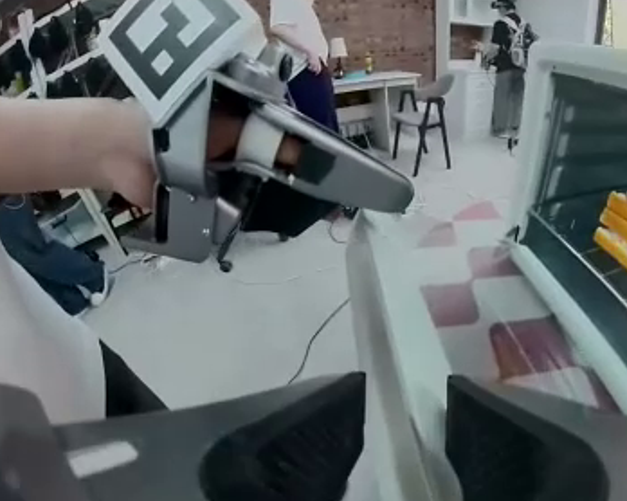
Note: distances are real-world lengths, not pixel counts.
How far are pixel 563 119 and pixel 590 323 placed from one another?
0.21m

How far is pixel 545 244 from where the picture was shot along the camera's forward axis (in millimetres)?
227

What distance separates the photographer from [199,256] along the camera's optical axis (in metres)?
0.17

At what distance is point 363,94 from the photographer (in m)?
2.50

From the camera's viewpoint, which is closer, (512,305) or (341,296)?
(512,305)

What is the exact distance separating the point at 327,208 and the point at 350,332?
1.01 meters

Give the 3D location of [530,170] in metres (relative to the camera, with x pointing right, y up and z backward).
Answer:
(0.223, 0.087, -0.217)

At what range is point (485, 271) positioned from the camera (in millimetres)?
300

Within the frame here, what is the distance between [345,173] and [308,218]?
0.201 feet

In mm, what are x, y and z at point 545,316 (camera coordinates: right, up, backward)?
(248, -79, -223)

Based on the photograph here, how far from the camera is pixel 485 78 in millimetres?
2094

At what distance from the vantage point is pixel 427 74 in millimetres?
2526

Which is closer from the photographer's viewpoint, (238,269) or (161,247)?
(161,247)

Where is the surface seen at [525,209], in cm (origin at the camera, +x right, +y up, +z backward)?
(23.9, 4.7, -24.5)

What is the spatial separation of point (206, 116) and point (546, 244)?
12.73 inches

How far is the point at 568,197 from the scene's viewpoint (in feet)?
0.74

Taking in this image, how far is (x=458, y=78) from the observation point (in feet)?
7.10

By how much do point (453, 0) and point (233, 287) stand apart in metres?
3.26

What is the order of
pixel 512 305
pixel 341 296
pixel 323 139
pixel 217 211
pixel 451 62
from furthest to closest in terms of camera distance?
pixel 451 62 → pixel 341 296 → pixel 512 305 → pixel 217 211 → pixel 323 139

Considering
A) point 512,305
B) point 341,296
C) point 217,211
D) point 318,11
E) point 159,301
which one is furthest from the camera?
point 318,11

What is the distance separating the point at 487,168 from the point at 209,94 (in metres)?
2.43

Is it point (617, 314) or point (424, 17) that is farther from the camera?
point (424, 17)

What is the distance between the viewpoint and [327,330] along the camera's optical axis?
115.4 cm
